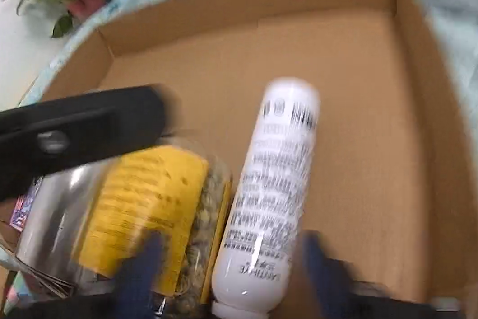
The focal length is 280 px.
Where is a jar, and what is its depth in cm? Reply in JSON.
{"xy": [158, 209], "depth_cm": 13.7}
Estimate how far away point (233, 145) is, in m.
0.24
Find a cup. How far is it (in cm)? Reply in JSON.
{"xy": [59, 222], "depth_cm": 16.7}
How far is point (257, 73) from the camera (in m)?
0.28
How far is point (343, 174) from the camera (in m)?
0.19
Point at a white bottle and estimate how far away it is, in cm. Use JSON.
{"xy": [271, 191], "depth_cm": 15.2}
